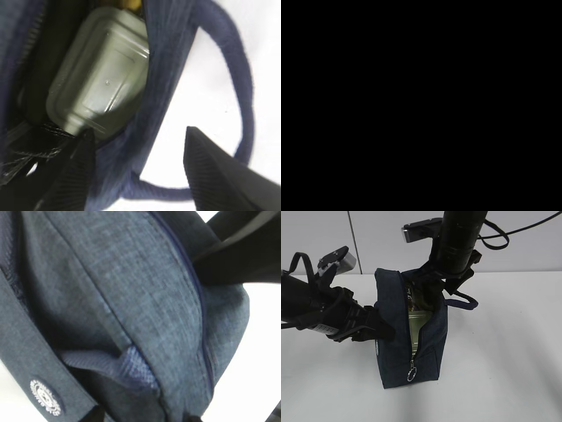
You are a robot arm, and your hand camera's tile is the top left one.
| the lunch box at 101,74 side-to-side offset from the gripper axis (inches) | 1.5 to the left |
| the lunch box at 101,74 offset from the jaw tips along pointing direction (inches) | 4.9 |
